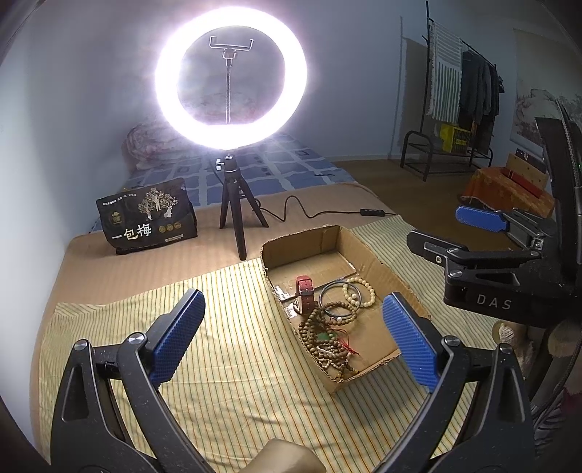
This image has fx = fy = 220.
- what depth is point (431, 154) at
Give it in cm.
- 148.2 centimeters
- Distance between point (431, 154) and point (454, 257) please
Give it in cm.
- 182.7 centimeters
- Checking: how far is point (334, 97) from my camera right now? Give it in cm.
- 157.2 centimeters
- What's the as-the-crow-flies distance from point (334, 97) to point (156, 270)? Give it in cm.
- 176.0 centimeters
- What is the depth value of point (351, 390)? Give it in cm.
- 23.1 centimeters
